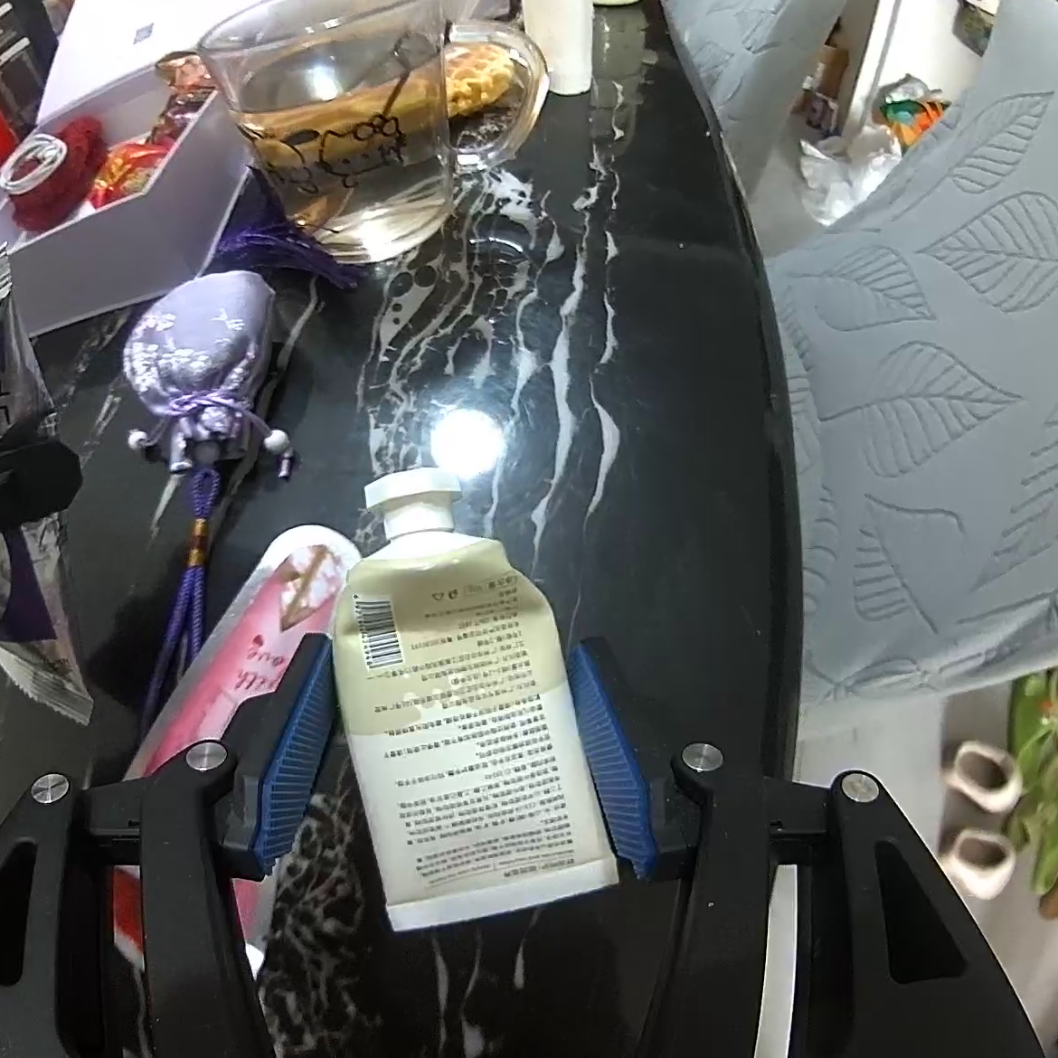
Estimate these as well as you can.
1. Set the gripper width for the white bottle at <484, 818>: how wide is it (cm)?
around 4.8 centimetres
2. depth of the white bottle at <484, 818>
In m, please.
around 0.102 metres
